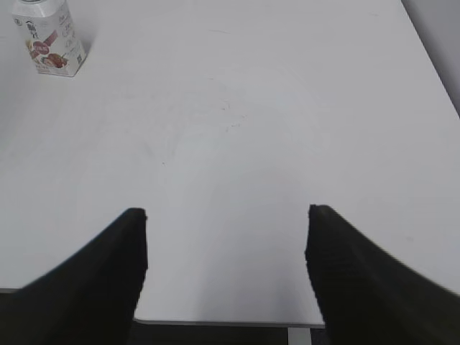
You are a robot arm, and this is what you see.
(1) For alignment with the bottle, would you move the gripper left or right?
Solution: left
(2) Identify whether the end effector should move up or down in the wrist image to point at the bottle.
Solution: up
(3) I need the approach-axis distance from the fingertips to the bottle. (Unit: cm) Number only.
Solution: 35.6
